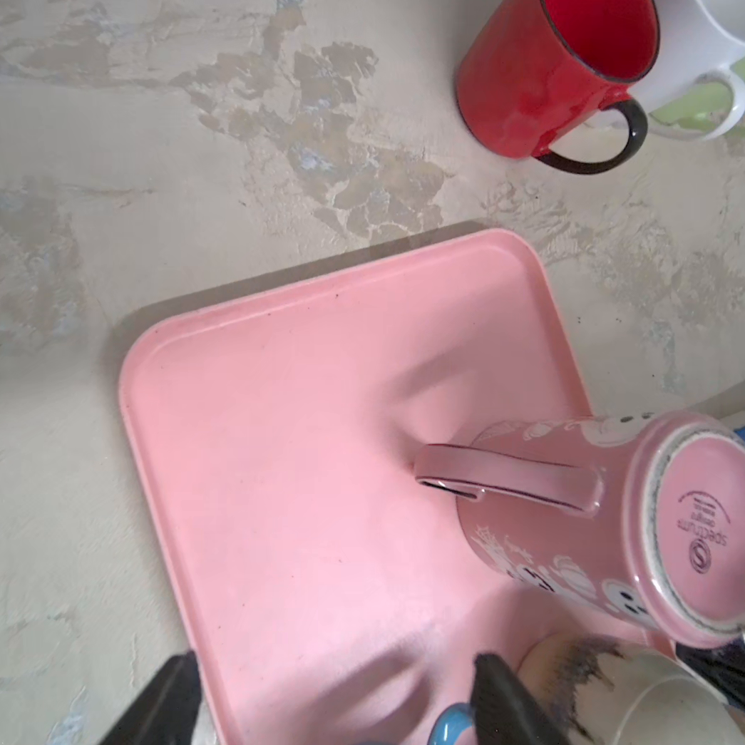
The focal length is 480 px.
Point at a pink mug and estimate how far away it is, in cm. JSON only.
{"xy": [632, 518], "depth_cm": 18.2}
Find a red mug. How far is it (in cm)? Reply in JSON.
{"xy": [556, 60], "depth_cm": 25.8}
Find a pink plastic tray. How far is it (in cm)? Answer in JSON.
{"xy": [289, 390], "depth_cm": 26.1}
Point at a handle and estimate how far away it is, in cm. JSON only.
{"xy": [513, 476], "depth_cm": 21.6}
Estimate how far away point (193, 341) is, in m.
0.249
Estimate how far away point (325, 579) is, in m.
0.253
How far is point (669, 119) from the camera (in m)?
0.350
